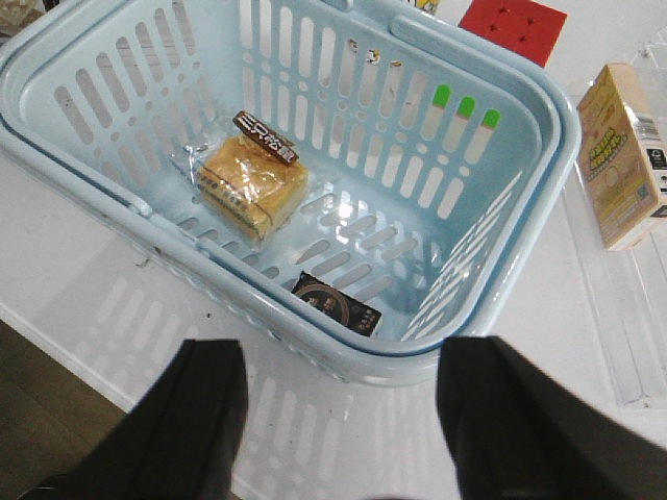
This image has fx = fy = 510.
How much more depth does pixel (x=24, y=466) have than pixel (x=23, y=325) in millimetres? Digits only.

632

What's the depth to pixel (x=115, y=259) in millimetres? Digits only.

447

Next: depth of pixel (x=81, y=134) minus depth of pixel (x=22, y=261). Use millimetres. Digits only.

-80

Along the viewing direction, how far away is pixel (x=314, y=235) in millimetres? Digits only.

464

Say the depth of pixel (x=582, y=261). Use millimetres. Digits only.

475

